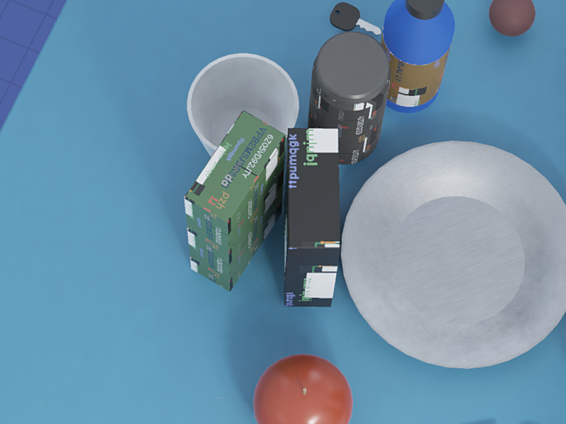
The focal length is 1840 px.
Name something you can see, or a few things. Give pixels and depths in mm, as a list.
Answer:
- jar (350, 92): 1412 mm

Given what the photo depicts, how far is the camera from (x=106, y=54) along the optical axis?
157.8 centimetres

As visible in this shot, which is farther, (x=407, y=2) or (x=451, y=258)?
(x=451, y=258)

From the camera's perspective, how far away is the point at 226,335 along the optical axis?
1.500m

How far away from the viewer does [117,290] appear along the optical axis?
4.957ft

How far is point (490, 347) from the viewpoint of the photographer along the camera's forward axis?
58.43 inches

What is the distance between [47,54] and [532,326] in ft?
1.552

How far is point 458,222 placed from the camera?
1531 millimetres

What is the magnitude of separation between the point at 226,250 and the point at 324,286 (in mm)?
93

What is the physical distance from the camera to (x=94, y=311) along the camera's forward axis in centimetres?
150.4

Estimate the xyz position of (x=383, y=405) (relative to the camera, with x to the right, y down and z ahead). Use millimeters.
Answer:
(81, 156, 1484)

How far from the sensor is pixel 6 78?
2.509 meters

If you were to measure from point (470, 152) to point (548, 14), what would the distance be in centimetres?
15.7

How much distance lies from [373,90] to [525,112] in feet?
0.680

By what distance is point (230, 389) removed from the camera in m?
1.486

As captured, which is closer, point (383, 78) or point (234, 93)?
point (383, 78)

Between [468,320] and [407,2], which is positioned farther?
[468,320]

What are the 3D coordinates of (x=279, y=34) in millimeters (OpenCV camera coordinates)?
(-3, -153, 1587)
